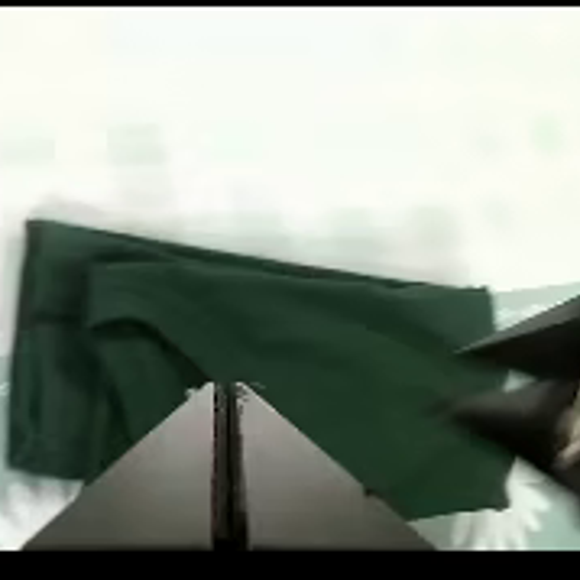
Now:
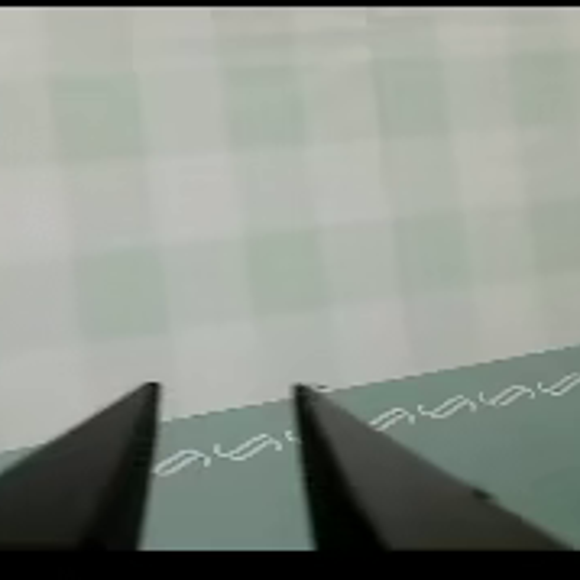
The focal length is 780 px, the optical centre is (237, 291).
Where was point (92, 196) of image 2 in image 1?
out of view
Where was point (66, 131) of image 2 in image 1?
out of view
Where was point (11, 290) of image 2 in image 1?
out of view
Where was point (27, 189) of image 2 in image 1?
out of view
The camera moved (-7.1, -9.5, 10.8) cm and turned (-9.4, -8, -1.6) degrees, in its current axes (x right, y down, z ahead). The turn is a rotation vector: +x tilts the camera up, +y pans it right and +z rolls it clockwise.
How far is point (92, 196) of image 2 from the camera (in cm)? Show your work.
In image 1: out of view, so can't triangulate
Depth ≈ 33.7 cm
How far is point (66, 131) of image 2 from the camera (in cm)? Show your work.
In image 1: out of view, so can't triangulate
Depth ≈ 33.5 cm
